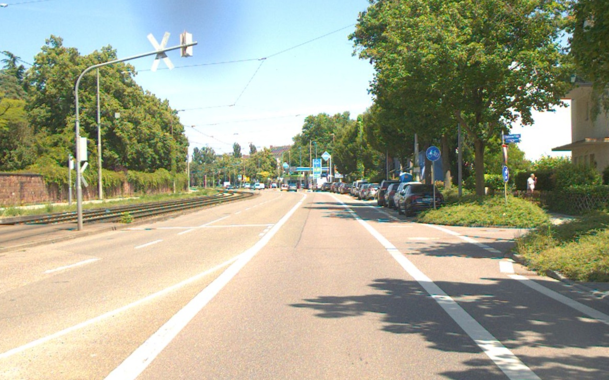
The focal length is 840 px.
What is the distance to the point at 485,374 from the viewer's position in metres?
6.80

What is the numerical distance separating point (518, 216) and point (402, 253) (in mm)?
13553

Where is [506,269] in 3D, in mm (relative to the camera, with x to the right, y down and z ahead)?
(3808, 1433, 15615)

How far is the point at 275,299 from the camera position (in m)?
11.1

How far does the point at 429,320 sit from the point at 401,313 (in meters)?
0.64

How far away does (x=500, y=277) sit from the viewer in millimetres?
14149

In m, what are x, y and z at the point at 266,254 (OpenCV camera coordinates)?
(-0.81, 1.34, 18.25)

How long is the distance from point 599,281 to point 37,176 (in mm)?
52905

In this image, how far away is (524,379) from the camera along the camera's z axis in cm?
654

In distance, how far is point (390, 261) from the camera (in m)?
16.9

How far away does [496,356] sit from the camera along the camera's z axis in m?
7.48

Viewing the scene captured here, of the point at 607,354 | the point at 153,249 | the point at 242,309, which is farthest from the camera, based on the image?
the point at 153,249

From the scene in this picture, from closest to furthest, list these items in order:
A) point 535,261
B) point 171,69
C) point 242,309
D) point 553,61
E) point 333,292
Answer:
point 242,309 → point 333,292 → point 535,261 → point 171,69 → point 553,61

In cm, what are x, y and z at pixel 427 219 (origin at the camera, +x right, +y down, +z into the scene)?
(503, 113, 3402)

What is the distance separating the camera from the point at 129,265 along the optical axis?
54.3 ft

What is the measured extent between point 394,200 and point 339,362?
41606 mm

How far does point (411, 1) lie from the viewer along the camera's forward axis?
34.1 metres

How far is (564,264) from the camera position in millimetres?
14557

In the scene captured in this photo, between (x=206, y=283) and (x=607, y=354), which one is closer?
(x=607, y=354)

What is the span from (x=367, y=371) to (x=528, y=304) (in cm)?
476

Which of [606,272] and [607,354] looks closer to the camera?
[607,354]

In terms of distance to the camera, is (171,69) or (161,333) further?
(171,69)

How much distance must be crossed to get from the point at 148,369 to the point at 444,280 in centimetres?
760
